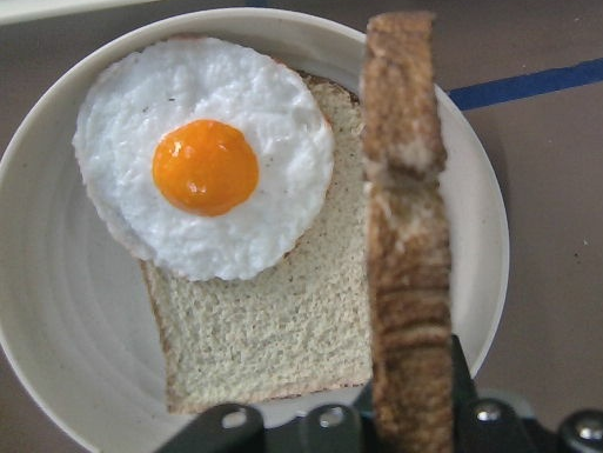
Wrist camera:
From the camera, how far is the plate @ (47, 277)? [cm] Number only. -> 20.9
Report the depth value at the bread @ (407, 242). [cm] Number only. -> 9.5
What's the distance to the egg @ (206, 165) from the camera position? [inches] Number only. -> 7.4
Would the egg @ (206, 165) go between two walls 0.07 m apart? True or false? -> False.
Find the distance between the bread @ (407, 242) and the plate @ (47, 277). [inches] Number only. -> 7.0
